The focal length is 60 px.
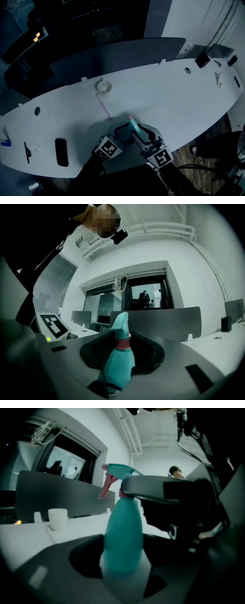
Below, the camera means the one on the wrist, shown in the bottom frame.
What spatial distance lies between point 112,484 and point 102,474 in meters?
0.256

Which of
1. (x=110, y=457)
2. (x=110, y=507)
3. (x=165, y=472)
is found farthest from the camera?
(x=165, y=472)

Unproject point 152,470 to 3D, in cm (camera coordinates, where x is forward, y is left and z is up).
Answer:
(168.4, -99.5, 124.0)

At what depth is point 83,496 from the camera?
351 millimetres

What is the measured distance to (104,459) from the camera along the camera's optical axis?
2.304 feet

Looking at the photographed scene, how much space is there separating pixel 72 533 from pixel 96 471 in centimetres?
91.3

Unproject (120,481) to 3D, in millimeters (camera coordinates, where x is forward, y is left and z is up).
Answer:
(1206, 70, 545)

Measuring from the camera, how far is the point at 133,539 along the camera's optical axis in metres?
0.066

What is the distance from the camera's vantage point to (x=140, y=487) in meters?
0.063

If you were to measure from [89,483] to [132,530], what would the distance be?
3.216ft

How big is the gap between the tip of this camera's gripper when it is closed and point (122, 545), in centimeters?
4.7

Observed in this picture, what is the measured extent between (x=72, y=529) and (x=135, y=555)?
0.261 meters

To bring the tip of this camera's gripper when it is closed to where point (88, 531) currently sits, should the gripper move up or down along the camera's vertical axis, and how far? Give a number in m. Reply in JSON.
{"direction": "down", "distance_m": 0.048}

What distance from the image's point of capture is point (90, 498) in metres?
0.396

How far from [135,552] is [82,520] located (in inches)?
14.08

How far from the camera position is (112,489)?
95.3 centimetres

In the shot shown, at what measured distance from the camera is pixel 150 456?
1669mm

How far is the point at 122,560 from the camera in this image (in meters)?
0.061

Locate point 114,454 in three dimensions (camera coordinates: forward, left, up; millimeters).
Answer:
(867, 168, 982)

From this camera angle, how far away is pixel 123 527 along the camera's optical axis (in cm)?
6.8

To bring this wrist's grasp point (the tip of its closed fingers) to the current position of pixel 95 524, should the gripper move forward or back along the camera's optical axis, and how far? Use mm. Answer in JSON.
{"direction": "forward", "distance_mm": 170}

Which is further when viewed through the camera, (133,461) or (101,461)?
(133,461)

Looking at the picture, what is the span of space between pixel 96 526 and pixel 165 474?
2.302 meters

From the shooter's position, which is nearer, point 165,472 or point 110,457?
point 110,457

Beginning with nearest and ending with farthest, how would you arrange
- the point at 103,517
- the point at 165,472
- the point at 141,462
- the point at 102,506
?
1. the point at 103,517
2. the point at 102,506
3. the point at 165,472
4. the point at 141,462

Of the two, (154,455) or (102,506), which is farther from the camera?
(154,455)

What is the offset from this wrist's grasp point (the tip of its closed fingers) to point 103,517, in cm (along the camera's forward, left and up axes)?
(30.7, 15.5, -3.0)
